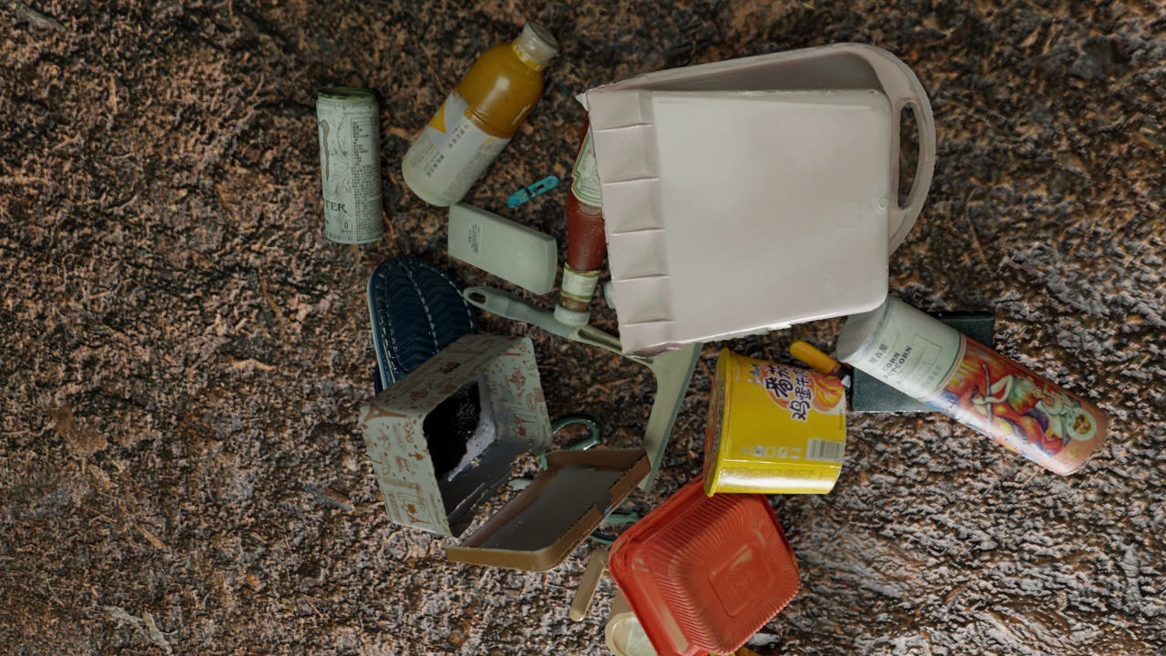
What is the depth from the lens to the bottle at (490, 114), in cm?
76.1
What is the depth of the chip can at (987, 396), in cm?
70.9
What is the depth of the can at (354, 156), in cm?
82.5
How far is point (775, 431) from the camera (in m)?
0.715
